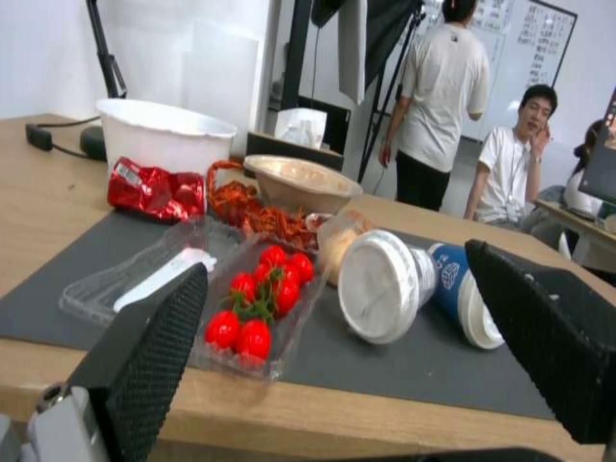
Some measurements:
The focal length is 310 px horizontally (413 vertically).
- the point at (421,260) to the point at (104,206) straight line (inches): 16.0
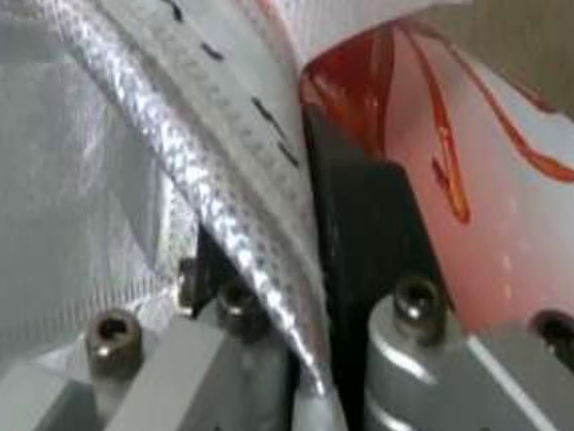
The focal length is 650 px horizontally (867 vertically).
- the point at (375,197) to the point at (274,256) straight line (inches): 1.1
